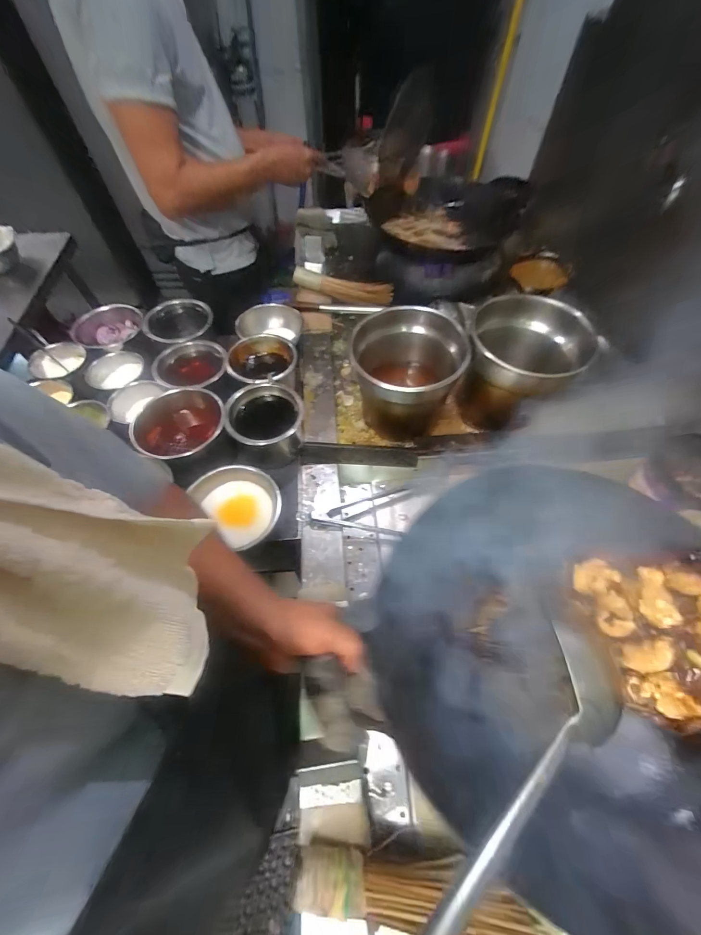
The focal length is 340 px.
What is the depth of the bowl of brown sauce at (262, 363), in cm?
79.0
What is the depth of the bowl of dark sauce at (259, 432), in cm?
72.1
